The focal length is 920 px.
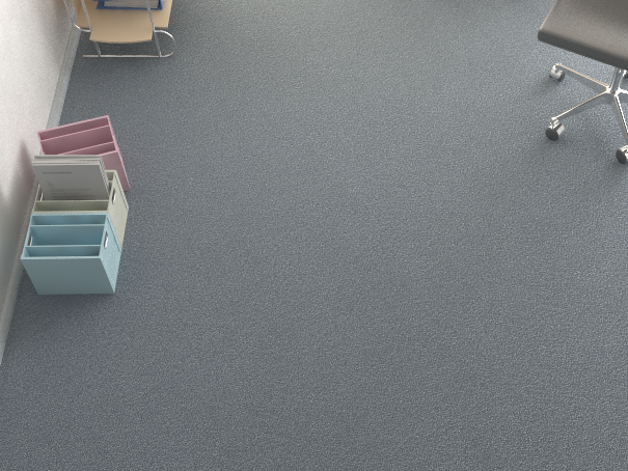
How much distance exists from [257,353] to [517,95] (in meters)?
1.50

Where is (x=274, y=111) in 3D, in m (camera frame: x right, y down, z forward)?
(-0.15, -0.47, 3.59)

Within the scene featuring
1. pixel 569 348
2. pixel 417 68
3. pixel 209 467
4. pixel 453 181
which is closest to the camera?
pixel 209 467

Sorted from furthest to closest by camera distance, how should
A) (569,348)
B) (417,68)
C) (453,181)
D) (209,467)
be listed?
1. (417,68)
2. (453,181)
3. (569,348)
4. (209,467)

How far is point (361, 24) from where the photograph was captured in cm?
389

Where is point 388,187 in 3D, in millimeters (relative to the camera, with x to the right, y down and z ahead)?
(271, -174, 3331)

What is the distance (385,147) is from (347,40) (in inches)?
24.2

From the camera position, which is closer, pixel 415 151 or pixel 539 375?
pixel 539 375

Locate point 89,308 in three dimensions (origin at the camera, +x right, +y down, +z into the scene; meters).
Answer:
(-0.73, 0.24, 3.06)

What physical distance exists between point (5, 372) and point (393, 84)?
1.79m

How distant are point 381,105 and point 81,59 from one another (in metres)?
1.22

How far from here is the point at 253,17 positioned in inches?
155

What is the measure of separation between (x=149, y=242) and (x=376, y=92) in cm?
107

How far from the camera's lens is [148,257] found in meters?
3.18

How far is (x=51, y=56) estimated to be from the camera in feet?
11.9

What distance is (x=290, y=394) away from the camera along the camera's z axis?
2.82 m

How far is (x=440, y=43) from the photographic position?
3801 millimetres

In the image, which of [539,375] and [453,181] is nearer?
[539,375]

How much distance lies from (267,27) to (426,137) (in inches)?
35.0

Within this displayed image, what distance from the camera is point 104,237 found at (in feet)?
9.87

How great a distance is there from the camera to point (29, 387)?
2.89 metres

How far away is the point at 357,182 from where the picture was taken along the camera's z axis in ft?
11.0

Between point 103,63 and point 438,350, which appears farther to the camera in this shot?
point 103,63
